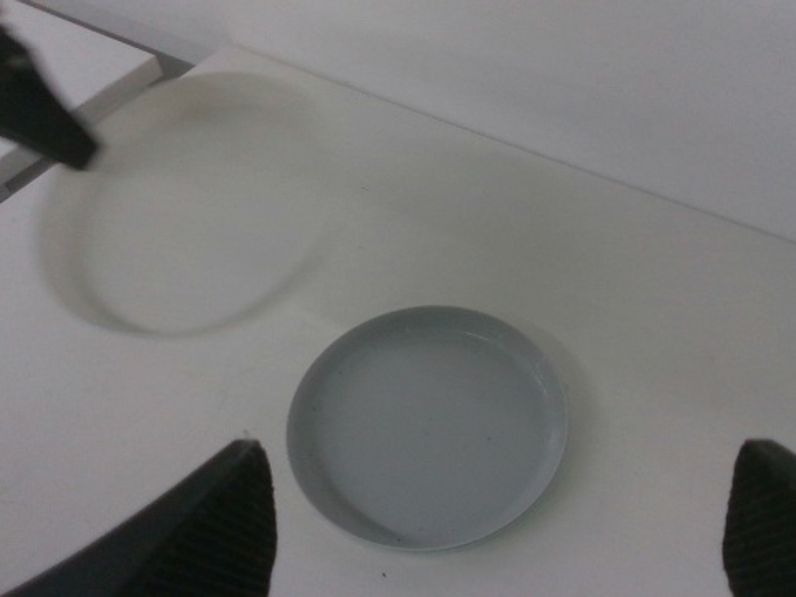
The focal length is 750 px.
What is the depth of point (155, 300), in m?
0.602
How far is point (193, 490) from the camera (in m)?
0.097
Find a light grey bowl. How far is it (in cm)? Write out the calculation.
Location: (430, 415)
Endpoints: (289, 428), (566, 428)
Apparent span = 566 − 289 = 277 px
True span ≈ 18.7 cm
Depth = focal length × true span ÷ apparent span = 750 × 18.7 ÷ 277 = 50.6 cm
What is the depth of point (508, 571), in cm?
45.5
